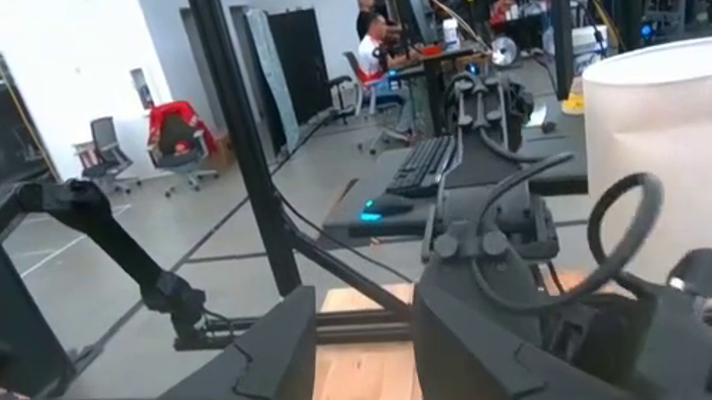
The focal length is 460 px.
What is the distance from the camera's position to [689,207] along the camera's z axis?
46.0 centimetres

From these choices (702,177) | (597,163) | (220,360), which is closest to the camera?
(220,360)

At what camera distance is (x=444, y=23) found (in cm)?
395.3

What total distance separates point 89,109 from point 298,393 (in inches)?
235.24

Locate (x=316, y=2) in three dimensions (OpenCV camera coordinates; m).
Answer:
(-0.495, -2.387, 5.676)

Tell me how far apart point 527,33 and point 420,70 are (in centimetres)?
130.3

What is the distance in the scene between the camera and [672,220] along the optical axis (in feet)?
1.546

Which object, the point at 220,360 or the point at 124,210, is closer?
the point at 220,360

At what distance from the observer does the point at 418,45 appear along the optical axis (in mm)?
4134

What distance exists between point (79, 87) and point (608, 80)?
578.9 centimetres

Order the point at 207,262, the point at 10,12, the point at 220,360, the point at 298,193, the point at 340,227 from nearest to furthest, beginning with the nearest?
the point at 220,360, the point at 340,227, the point at 207,262, the point at 298,193, the point at 10,12

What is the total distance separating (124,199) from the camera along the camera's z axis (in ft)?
17.080

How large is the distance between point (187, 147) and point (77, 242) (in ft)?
4.813

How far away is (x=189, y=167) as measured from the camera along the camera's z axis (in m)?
5.011

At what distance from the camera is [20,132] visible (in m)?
4.971

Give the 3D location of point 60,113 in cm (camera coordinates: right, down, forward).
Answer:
(-338.2, -99.2, 507.2)

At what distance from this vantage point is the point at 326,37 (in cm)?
581.0

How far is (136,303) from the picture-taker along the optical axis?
112.33 inches

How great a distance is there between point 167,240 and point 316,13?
11.390 ft

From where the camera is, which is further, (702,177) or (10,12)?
(10,12)

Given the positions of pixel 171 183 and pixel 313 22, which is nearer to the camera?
pixel 171 183

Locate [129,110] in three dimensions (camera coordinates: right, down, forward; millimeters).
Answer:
(-2604, -1023, 5153)

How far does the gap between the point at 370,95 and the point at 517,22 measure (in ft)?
5.672
